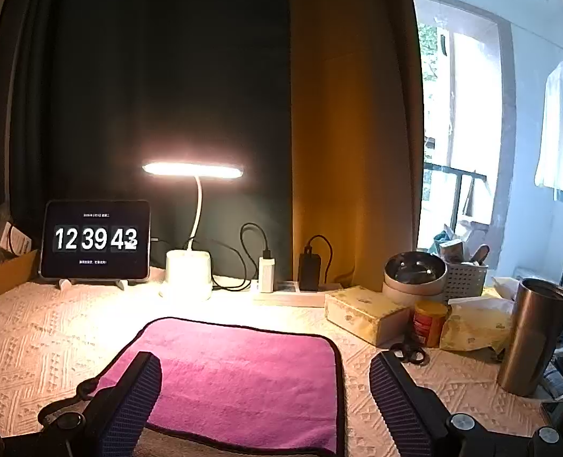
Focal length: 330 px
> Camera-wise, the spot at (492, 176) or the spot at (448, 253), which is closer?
the spot at (448, 253)
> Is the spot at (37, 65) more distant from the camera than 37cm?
yep
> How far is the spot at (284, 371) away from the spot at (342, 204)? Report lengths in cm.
36.2cm
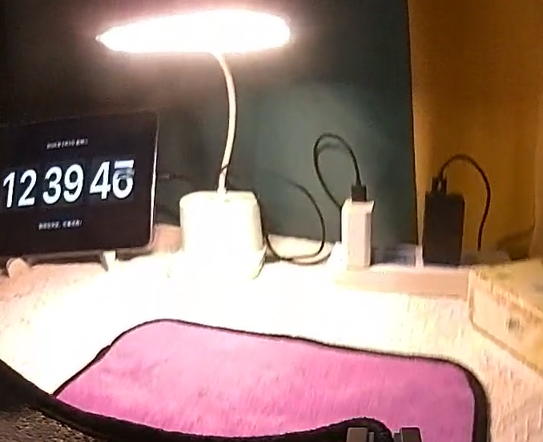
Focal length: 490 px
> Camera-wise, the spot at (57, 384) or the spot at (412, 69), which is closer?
the spot at (57, 384)
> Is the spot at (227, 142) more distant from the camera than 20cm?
yep
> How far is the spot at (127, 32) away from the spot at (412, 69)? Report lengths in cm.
28.5cm
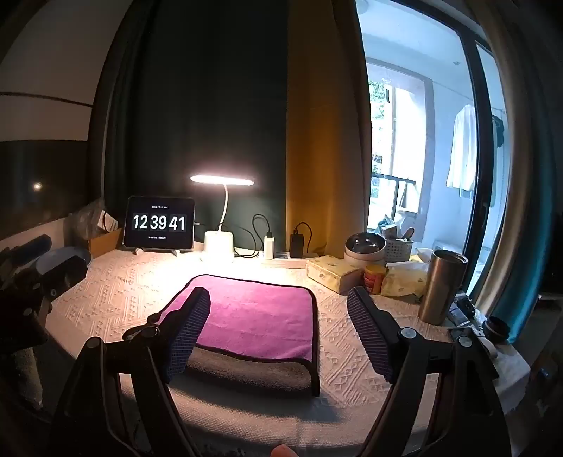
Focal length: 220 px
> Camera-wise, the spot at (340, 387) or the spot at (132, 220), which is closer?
the spot at (340, 387)
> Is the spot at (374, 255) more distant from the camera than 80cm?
nope
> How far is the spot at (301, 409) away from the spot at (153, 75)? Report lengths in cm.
99.1cm
